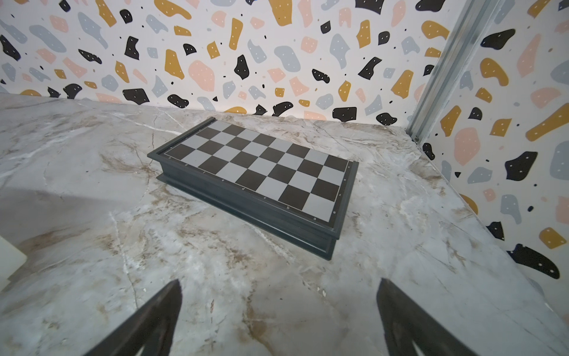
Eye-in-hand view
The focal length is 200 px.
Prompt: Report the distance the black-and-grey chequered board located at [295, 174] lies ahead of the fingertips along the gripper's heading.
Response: 15.9 centimeters.

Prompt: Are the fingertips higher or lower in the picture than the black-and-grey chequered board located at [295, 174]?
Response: Lower.

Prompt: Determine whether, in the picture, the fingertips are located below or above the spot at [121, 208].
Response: Below.

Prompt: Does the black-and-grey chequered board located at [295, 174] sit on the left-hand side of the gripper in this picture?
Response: No.

